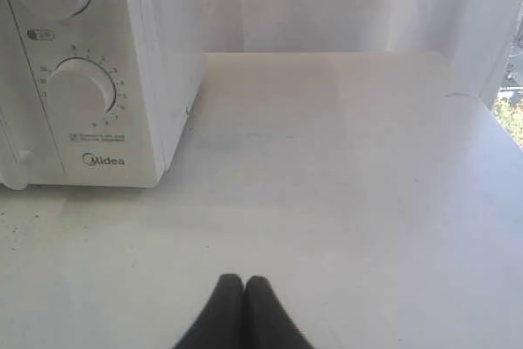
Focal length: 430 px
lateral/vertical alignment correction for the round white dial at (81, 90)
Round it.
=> 5 in to the left, 1 in up
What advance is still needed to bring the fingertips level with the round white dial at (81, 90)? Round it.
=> 9 in
